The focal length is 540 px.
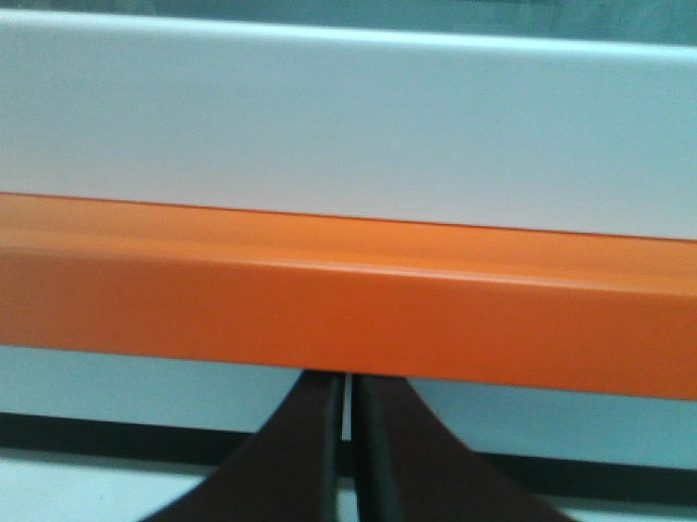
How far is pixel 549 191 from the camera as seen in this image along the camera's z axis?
106 mm

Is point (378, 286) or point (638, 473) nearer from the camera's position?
point (378, 286)

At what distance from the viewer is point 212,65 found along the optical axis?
0.101 metres

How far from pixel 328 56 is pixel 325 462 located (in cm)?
6.9

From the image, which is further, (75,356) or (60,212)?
(75,356)

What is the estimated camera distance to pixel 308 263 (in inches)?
3.72

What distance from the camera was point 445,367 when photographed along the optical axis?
95mm

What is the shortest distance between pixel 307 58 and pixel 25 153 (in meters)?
0.063

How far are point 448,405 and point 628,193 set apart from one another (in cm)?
8.0

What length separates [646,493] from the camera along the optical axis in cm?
15.9

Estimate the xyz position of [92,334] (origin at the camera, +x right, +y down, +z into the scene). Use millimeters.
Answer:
(-48, 17, 100)

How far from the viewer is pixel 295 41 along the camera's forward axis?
0.319ft

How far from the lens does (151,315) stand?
9.8 cm

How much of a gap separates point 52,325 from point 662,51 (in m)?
0.119

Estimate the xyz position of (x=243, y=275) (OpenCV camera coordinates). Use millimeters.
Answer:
(-19, 6, 95)

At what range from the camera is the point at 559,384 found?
0.313ft

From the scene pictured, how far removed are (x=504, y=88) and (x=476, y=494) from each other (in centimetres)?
6.8

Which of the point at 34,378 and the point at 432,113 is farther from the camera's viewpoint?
the point at 34,378

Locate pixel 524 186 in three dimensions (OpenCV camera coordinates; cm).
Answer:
(3.4, -1.1, 10.6)

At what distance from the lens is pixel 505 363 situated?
3.74 inches

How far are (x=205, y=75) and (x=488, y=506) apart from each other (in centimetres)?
8.5
